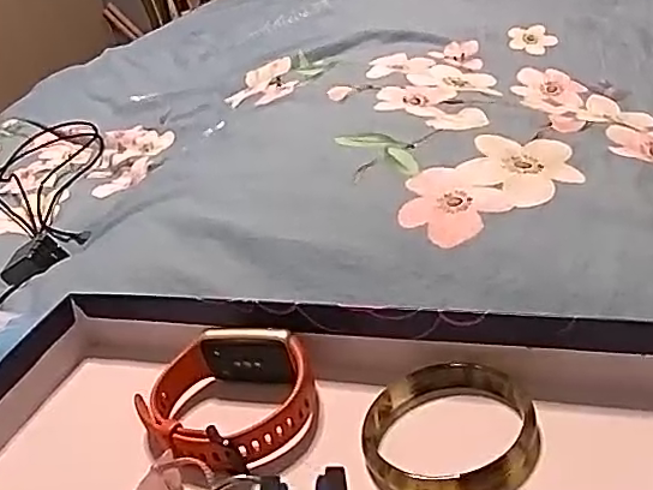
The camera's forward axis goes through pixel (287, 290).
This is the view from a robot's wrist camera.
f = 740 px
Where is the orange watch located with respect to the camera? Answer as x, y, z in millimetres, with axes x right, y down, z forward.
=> -31, 16, 307
